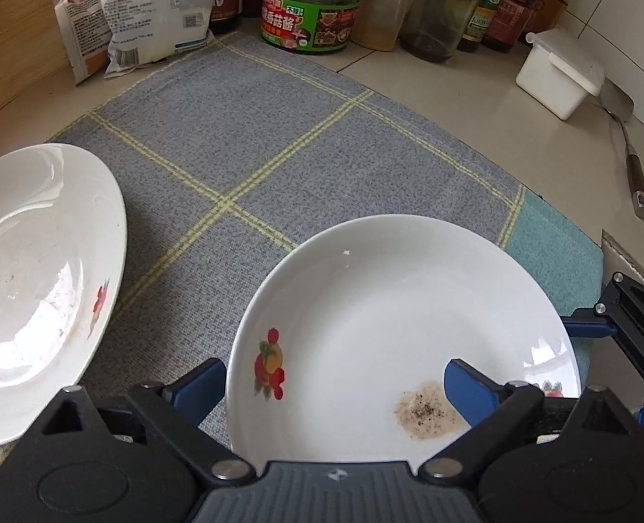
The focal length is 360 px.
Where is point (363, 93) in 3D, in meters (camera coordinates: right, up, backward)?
(0.035, 0.146, -0.289)

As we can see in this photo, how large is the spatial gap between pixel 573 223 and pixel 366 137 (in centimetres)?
19.9

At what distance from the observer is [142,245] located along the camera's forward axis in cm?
18.6

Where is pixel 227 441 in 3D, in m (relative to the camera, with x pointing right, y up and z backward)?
(-0.042, -0.078, -0.142)

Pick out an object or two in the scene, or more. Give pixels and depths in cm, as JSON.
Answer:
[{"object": "cloth", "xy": [244, 144], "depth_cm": 23.6}, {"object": "brown stain", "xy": [426, 413], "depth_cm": 15.3}, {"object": "white box", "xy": [560, 71], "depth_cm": 32.3}, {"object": "spatula", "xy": [629, 153], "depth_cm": 35.6}]

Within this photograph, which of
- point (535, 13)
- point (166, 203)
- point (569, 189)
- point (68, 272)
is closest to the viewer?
point (68, 272)

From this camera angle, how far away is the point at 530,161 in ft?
0.971

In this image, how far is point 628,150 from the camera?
36.5cm

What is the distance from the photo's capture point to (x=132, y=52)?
0.251 meters

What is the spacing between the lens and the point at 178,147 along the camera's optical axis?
22.5cm

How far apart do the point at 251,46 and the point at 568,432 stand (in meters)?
0.373

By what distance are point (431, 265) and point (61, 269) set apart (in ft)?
0.660

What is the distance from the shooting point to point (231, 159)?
22.7 cm

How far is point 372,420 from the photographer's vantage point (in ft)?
0.484

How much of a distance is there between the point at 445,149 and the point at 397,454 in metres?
0.228

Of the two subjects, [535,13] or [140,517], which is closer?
[140,517]

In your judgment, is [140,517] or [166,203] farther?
[166,203]

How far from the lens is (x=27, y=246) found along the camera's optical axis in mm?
164
